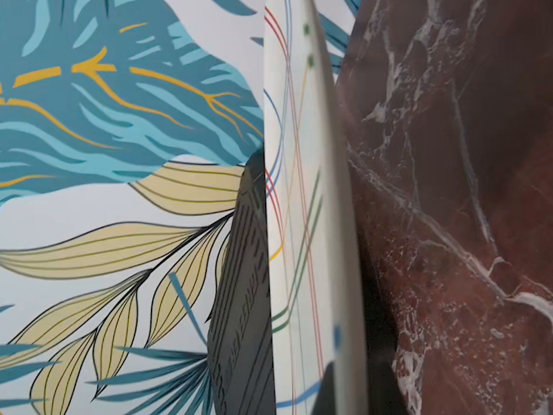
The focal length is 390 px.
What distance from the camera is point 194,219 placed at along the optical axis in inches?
22.22

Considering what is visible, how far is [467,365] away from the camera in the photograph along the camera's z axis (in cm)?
26.7

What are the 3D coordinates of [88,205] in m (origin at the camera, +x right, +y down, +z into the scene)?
(-0.210, -0.006, 0.514)

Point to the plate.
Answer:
(297, 175)

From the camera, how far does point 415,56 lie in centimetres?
30.4

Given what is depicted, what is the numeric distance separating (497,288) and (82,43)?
1.331ft

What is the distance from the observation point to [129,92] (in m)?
0.438

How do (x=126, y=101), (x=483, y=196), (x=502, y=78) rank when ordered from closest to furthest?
(x=502, y=78) < (x=483, y=196) < (x=126, y=101)

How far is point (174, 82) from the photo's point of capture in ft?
1.442

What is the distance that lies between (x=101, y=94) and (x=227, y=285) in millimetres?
274

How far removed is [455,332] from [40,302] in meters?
0.523

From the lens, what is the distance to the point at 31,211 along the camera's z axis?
0.503 meters

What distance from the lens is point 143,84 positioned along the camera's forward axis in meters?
0.434

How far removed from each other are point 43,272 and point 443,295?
485 millimetres

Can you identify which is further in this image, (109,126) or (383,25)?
(109,126)

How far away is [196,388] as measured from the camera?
32.44 inches

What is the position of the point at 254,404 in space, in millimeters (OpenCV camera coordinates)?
(-17, 193, 463)

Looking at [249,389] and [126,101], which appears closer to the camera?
[126,101]
